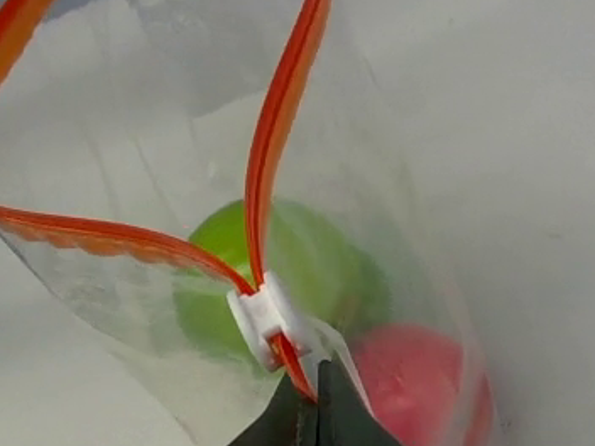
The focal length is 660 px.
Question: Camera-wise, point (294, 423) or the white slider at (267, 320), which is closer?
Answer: point (294, 423)

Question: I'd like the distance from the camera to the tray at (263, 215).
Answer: can't see any tray

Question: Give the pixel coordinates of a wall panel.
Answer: not found

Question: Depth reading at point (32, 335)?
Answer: 18.2 inches

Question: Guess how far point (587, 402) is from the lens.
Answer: 13.1 inches

